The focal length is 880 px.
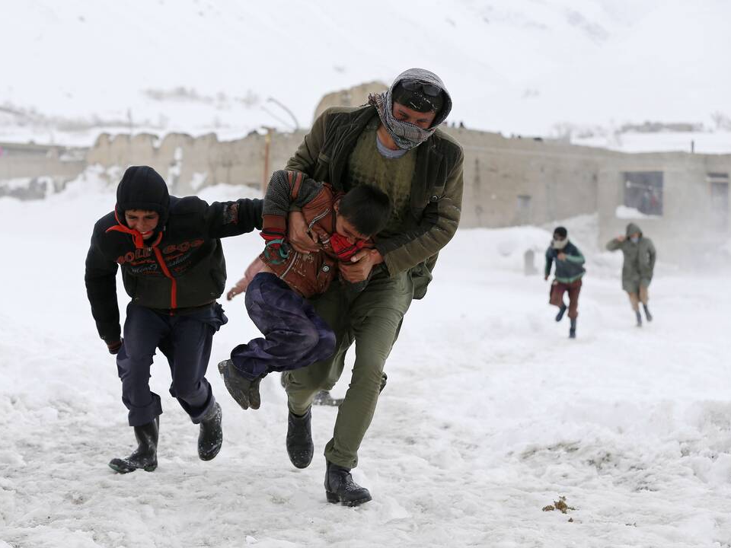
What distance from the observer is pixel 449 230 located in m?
4.33

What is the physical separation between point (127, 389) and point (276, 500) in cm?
101

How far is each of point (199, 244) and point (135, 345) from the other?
2.04 ft

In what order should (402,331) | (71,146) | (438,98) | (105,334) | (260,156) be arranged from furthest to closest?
1. (71,146)
2. (260,156)
3. (402,331)
4. (105,334)
5. (438,98)

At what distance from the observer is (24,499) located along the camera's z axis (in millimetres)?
4212

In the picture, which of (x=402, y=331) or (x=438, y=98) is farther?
(x=402, y=331)

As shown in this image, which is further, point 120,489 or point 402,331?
point 402,331

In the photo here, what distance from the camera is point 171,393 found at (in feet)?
15.3

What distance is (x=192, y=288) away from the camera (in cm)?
458

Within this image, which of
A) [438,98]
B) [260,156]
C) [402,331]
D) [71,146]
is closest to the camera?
[438,98]

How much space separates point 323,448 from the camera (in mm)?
5930

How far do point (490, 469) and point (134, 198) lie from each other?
2786mm

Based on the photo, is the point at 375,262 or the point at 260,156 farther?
the point at 260,156

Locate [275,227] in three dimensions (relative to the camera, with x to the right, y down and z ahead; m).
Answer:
(-0.42, -0.22, 4.13)

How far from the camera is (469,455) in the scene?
600 cm

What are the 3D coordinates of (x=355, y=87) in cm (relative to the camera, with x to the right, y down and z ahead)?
(-36, -659, 3111)

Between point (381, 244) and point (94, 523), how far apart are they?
1.81m

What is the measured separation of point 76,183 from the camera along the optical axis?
42856 mm

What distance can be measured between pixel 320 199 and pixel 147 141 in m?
37.1

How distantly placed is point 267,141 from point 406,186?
28.2 meters

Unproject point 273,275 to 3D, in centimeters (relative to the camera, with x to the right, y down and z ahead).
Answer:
(-44, 1, 428)

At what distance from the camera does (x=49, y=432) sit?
5.63 m

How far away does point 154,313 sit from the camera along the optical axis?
4.64 metres
